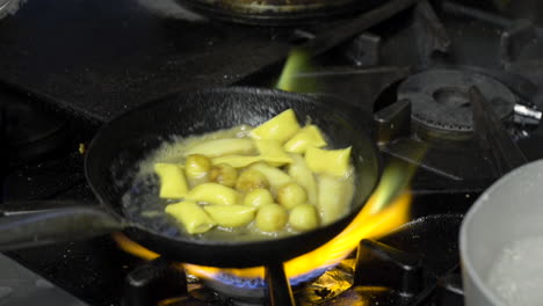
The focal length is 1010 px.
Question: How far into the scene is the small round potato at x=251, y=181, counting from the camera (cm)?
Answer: 80.3 centimeters

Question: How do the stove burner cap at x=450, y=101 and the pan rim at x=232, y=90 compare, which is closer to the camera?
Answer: the pan rim

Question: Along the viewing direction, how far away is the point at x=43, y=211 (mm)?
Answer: 736 millimeters

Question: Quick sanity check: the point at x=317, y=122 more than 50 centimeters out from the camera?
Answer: yep

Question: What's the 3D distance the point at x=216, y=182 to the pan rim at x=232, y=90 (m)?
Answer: 0.111 meters

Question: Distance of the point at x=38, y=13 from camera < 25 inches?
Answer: nope

